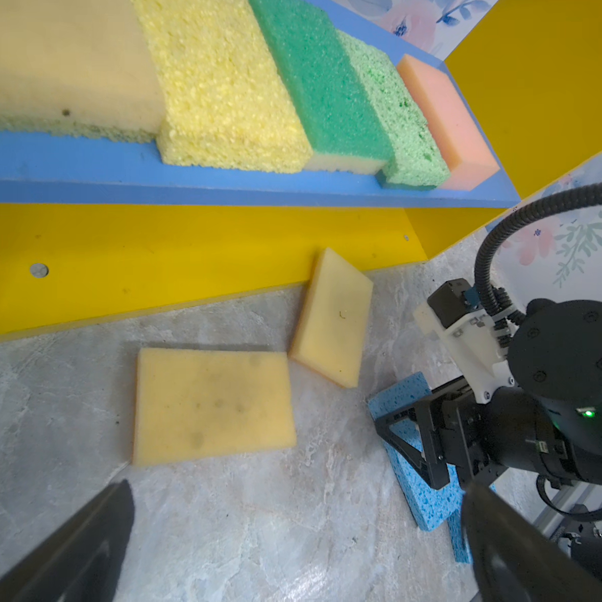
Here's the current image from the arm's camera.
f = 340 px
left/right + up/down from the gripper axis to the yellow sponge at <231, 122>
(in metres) You'd move 0.027m to the left and 0.087m up.
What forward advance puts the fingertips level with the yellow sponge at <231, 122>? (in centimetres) About 10.9cm along the axis.
